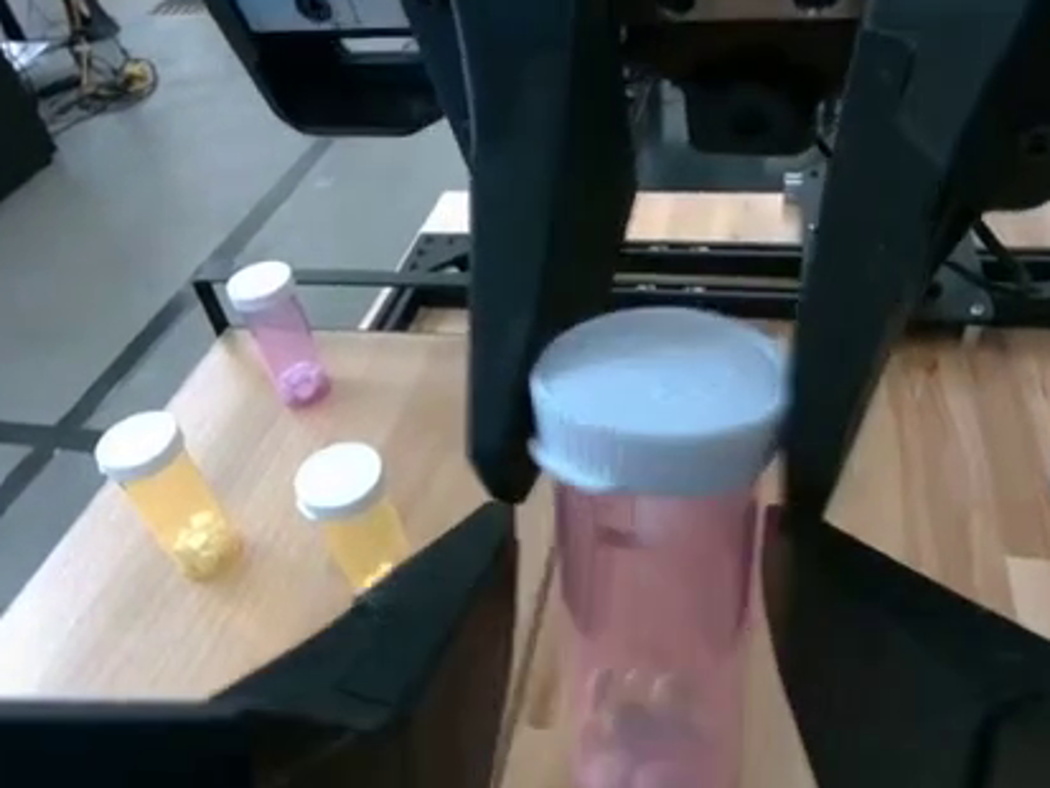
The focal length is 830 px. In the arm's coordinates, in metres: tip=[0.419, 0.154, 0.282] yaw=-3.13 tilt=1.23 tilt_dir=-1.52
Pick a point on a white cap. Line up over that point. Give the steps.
White cap: at (657, 382)
Spot straight below the gripper: (655, 543)
Gap right in the image: about 0.003 m
Gap up in the image: about 0.005 m
Image right, in the arm's axes = (cos(yaw), sin(yaw)) = (cos(-3.13), sin(-3.13)) = (-1.000, -0.012)
Image up, in the arm's axes = (-sin(yaw), cos(yaw)) = (0.012, -1.000)
Move = gap right * image right + gap up * image up = 0.003 * (-1.000, -0.012) + 0.005 * (0.012, -1.000) = (-0.003, -0.005) m
Goal = tip + move = (0.419, 0.154) + (-0.003, -0.005) = (0.416, 0.149) m
Length of the move = sqrt((-0.003)^2 + (-0.005)^2) = 0.006 m
Lined up already (within 0.02 m)? 0.006 < 0.02, so yes
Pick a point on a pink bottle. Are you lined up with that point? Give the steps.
Pink bottle: at (260, 291)
Spot straight below the gripper: (655, 543)
Gap right in the image: about -0.149 m
Gap up in the image: about 0.211 m
Image right, in the arm's axes = (cos(yaw), sin(yaw)) = (cos(-3.13), sin(-3.13)) = (-1.000, -0.012)
Image up, in the arm's axes = (-sin(yaw), cos(yaw)) = (0.012, -1.000)
Move = gap right * image right + gap up * image up = -0.149 * (-1.000, -0.012) + 0.211 * (0.012, -1.000) = (0.152, -0.209) m
Goal = tip + move = (0.419, 0.154) + (0.152, -0.209) = (0.571, -0.055) m
Length of the move = sqrt(0.152^2 + (-0.209)^2) = 0.258 m
Lined up (within 0.02 m)? 0.258 >= 0.02, so no
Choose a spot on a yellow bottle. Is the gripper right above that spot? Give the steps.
Yellow bottle: at (143, 458)
Spot straight below the gripper: (655, 543)
Gap right in the image: about -0.162 m
Gap up in the image: about 0.119 m
Image right, in the arm's axes = (cos(yaw), sin(yaw)) = (cos(-3.13), sin(-3.13)) = (-1.000, -0.012)
Image up, in the arm's axes = (-sin(yaw), cos(yaw)) = (0.012, -1.000)
Move = gap right * image right + gap up * image up = -0.162 * (-1.000, -0.012) + 0.119 * (0.012, -1.000) = (0.163, -0.117) m
Goal = tip + move = (0.419, 0.154) + (0.163, -0.117) = (0.582, 0.037) m
Length of the move = sqrt(0.163^2 + (-0.117)^2) = 0.201 m
Lined up (within 0.02 m)? 0.201 >= 0.02, so no
